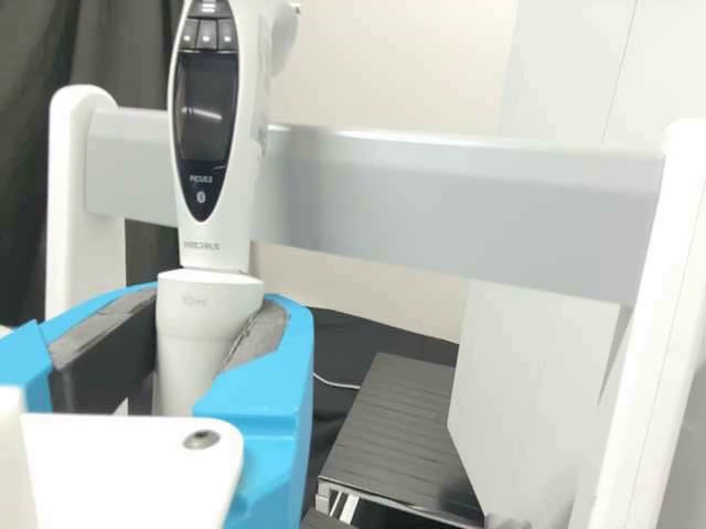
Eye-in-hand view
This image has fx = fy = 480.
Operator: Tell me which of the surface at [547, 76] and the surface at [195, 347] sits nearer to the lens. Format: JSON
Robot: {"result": "surface at [195, 347]"}
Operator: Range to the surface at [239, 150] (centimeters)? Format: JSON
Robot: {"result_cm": 11.8}
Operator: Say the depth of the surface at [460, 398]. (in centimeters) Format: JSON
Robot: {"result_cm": 47.5}
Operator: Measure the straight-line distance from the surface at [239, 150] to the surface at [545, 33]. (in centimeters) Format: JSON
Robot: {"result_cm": 30.0}
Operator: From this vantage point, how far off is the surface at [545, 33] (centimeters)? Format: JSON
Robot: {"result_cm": 33.6}
